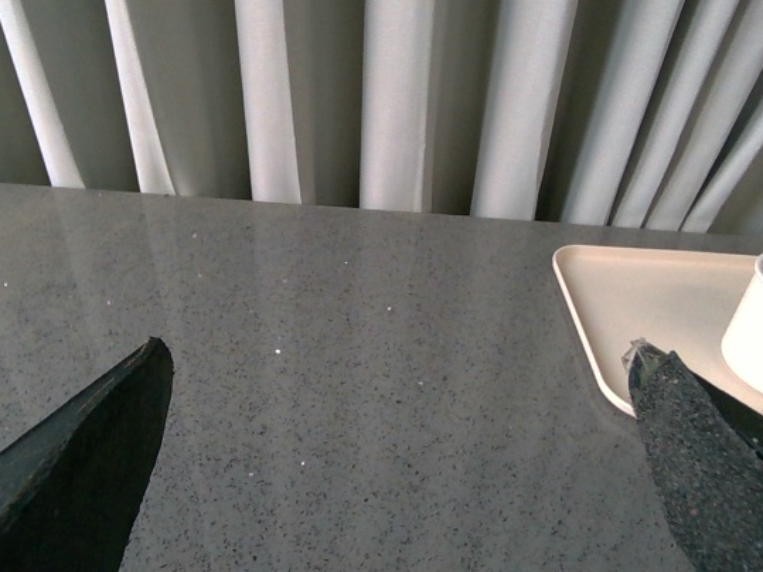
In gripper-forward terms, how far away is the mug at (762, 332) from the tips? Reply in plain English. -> The fingertips would come level with the mug at (762, 332) after a forward move of 23.1 centimeters.
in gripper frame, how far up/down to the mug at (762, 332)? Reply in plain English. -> The up/down offset of the mug at (762, 332) from the tool axis, in the gripper's own frame, is 18.3 centimeters down.
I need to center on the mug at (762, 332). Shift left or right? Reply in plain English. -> To reach the mug at (762, 332), the hand has to go right.
